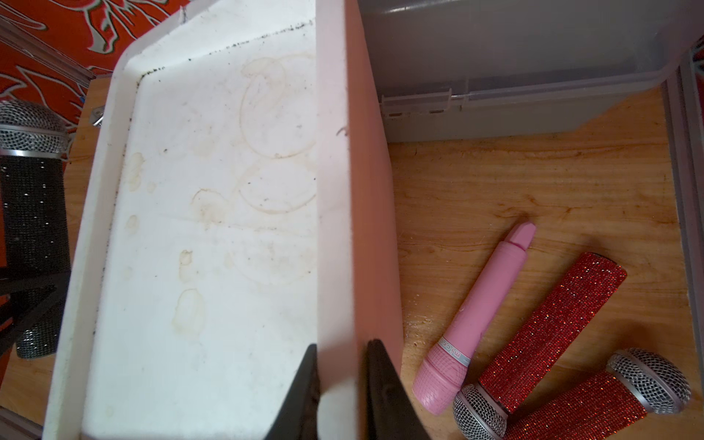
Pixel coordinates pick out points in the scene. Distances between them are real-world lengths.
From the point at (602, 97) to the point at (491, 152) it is 0.12 meters.
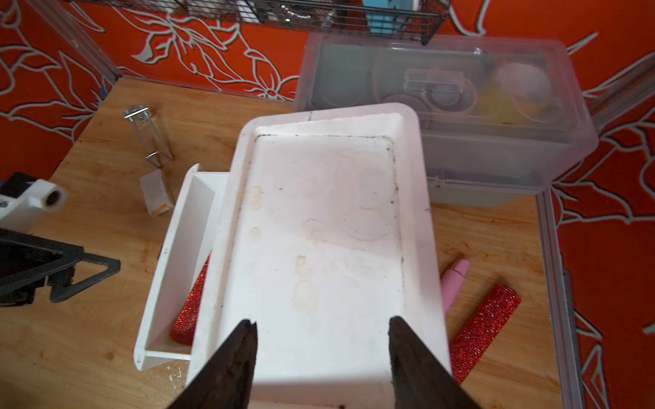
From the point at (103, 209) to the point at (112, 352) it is 0.29 meters.
